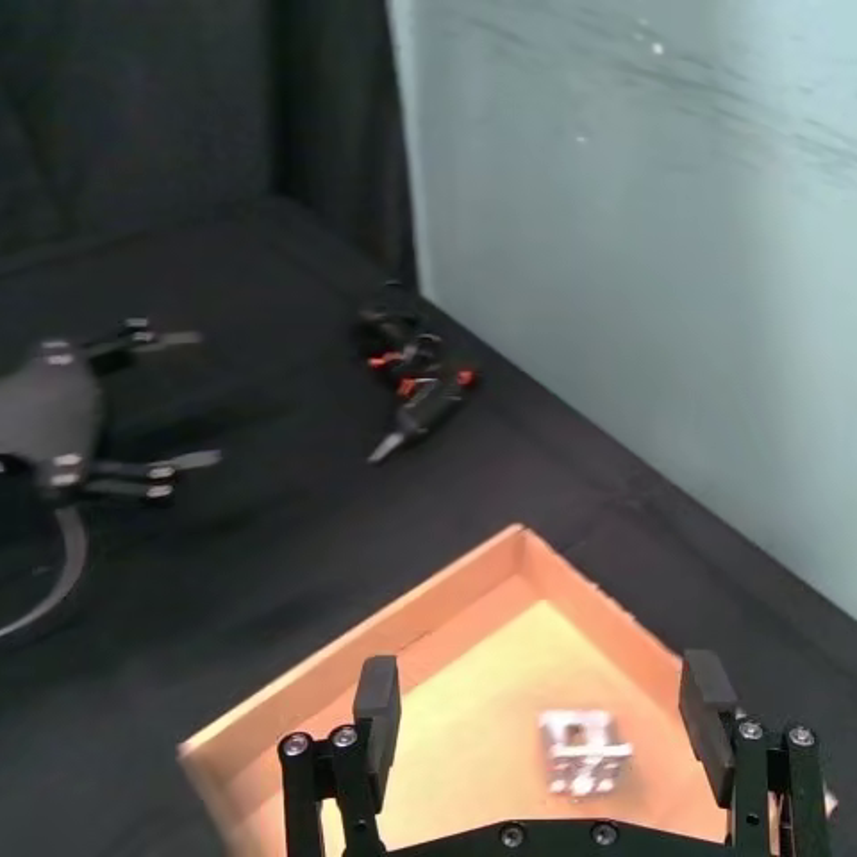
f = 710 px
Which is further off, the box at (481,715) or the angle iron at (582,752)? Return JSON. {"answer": "box"}
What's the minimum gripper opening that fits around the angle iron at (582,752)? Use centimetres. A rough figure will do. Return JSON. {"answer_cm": 4}
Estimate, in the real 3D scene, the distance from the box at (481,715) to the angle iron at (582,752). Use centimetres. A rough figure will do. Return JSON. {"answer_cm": 7}
